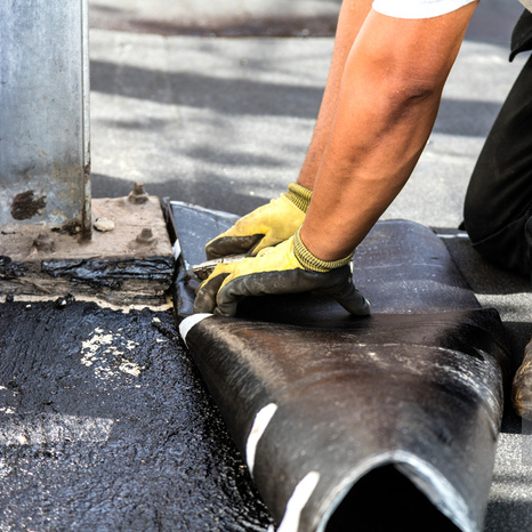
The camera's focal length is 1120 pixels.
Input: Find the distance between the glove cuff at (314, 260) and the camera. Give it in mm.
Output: Roughly 1309 millimeters.
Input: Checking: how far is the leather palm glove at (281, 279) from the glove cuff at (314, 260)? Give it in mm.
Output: About 48 millimeters apart.
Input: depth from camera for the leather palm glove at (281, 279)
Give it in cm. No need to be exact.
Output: It's roughly 133 centimeters from the lens.
